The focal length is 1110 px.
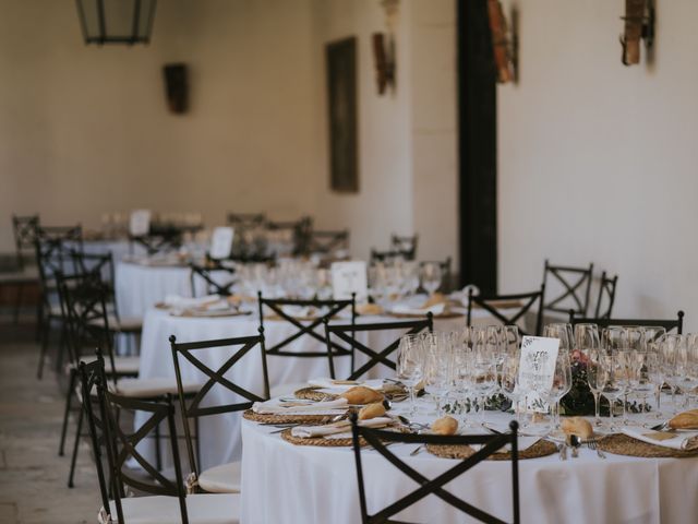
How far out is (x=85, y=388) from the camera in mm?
3484

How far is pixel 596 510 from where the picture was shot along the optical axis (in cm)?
297

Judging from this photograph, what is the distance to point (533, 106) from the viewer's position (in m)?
7.91

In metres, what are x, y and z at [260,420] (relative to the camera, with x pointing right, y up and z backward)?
(-0.28, -0.51, -3.53)

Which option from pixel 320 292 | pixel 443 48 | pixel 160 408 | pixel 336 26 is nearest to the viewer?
pixel 160 408

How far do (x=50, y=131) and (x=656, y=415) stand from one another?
1078 cm

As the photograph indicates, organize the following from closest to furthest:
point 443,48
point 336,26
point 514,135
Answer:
point 514,135, point 443,48, point 336,26

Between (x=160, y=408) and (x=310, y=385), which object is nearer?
(x=160, y=408)

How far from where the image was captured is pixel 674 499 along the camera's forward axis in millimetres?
3027

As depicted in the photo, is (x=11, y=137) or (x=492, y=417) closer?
(x=492, y=417)

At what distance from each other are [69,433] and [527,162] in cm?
372

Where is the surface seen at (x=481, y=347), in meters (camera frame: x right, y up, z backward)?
(0.43, -0.28, -3.59)

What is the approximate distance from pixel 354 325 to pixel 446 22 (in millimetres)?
6282

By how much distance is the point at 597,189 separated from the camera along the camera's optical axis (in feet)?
22.6

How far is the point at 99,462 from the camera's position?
3.46 metres

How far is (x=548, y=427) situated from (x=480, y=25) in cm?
732

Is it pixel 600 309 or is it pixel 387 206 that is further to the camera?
pixel 387 206

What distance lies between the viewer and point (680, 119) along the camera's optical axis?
576 cm

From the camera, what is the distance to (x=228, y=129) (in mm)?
13852

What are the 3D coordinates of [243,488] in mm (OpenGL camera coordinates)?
(-335, -720, -3525)

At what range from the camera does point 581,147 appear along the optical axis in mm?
7086

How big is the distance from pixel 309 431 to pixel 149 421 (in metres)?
0.47

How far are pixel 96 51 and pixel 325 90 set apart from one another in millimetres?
2771
